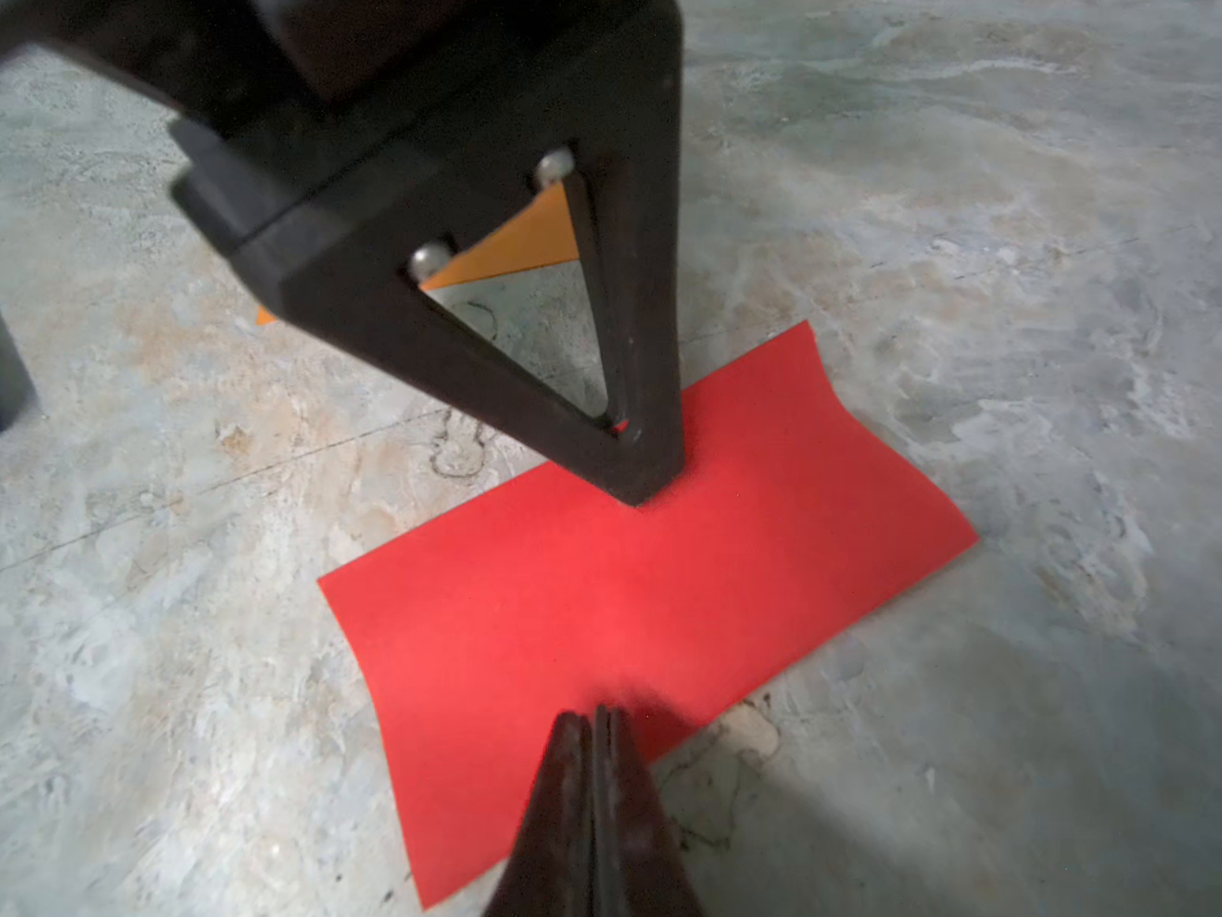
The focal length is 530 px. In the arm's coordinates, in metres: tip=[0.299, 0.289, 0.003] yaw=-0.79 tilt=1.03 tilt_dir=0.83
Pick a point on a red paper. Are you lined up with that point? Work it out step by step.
Red paper: pixel (631, 613)
Going straight down, the gripper lands at: (587, 752)
Gap right in the picture ≈ 0.009 m
Gap up in the picture ≈ 0.023 m
Picture right, in the arm's axes = (cos(yaw), sin(yaw)) = (cos(-0.79), sin(-0.79)) = (0.704, -0.710)
Picture up, in the arm's axes = (-sin(yaw), cos(yaw)) = (0.710, 0.704)
Move = gap right · picture right + gap up · picture up = 0.009 · (0.704, -0.710) + 0.023 · (0.710, 0.704) = (0.023, 0.010) m
Goal = tip + move = (0.299, 0.289) + (0.023, 0.010) = (0.322, 0.299) m
Distance to move = √(0.023² + 0.010²) = 0.025 m
Lined up (within 0.02 m)? 0.025 ≥ 0.02, so no
